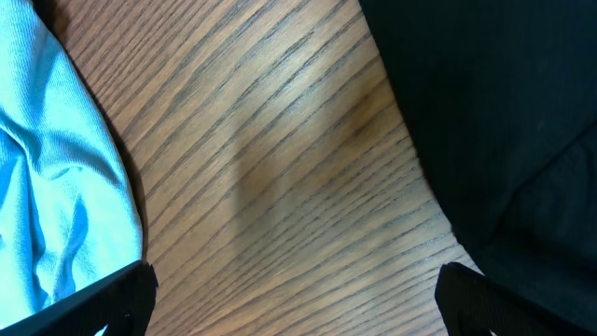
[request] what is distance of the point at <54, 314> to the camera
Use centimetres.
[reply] About 6.0 centimetres.
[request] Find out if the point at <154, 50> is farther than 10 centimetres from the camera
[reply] Yes.
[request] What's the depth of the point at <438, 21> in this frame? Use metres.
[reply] About 0.127 metres.
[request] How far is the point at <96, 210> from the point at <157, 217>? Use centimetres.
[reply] About 3.7 centimetres.
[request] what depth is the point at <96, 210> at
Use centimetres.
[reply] About 17.6 centimetres.
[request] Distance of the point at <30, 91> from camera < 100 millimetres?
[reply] No.
